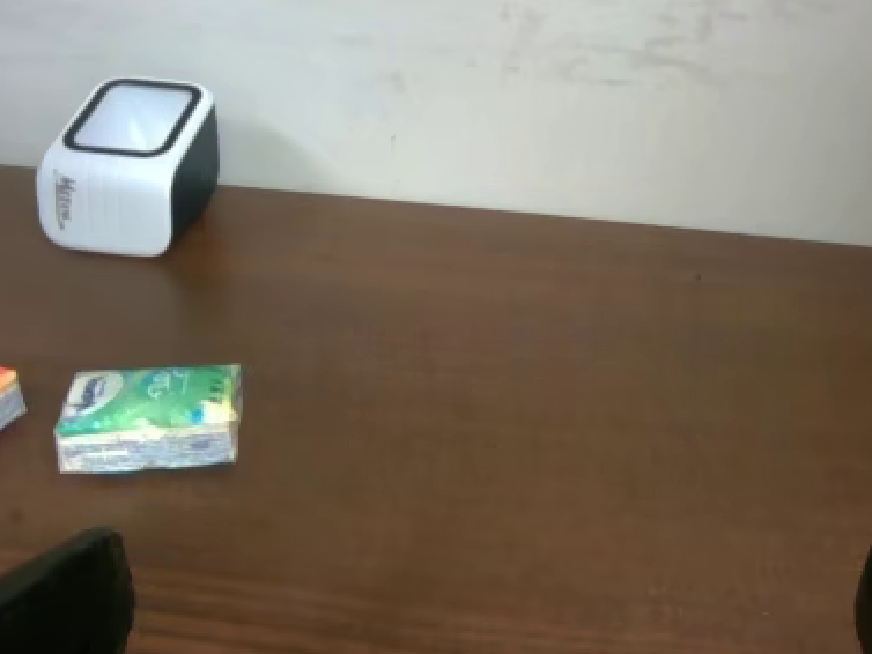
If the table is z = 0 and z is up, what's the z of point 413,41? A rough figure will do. 0.13m.
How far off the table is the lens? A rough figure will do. 0.25m.
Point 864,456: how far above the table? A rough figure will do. 0.00m.
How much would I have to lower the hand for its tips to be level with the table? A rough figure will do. 0.17m.
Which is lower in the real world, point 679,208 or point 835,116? Point 679,208.
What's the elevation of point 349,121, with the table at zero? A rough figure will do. 0.06m.
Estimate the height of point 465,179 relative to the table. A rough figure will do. 0.02m.
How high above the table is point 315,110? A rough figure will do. 0.07m.
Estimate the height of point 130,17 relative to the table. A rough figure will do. 0.13m.
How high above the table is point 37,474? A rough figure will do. 0.00m.
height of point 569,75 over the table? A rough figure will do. 0.12m.
